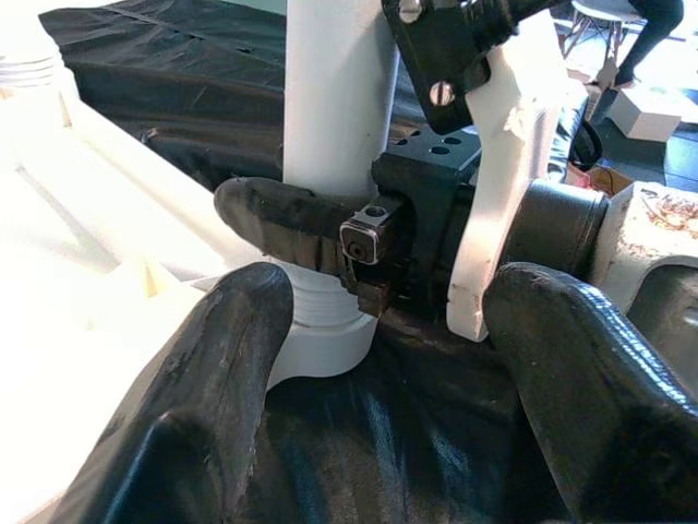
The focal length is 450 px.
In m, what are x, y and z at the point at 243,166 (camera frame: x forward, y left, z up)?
(0.273, 0.069, 0.058)

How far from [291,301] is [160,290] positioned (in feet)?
0.209

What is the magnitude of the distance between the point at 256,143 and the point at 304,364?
180mm

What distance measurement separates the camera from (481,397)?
17.3 cm

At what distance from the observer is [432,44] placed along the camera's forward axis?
8.9 cm

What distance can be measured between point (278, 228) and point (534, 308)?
0.244ft

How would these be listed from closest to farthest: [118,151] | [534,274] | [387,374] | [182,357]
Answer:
[182,357] → [534,274] → [387,374] → [118,151]

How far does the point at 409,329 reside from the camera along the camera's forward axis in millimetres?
194

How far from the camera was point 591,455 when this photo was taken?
0.210 ft

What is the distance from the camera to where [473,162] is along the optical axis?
0.114 meters

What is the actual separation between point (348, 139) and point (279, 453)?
4.14 inches

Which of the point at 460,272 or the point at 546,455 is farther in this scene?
the point at 460,272

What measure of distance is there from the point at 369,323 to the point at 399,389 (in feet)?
0.098

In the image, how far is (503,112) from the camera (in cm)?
9.0

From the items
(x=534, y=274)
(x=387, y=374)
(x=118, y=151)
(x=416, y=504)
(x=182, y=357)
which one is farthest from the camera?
(x=118, y=151)

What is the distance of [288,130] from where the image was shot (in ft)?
0.422

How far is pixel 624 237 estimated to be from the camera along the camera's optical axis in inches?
3.83

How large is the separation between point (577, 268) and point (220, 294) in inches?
3.29

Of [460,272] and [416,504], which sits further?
[416,504]

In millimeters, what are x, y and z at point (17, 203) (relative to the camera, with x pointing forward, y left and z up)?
(213, 165, 27)

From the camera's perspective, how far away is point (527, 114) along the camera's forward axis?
8.8 cm

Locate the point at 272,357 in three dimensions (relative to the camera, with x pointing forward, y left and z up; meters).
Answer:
(0.091, 0.017, -0.020)

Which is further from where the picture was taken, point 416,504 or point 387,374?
point 387,374
